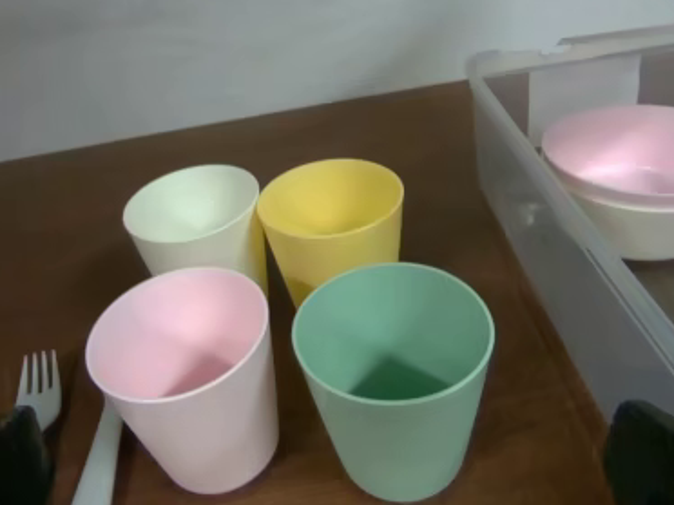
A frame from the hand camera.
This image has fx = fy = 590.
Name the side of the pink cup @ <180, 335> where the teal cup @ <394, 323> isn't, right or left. Left.
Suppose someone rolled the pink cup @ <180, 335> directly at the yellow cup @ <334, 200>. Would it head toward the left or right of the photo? Right.
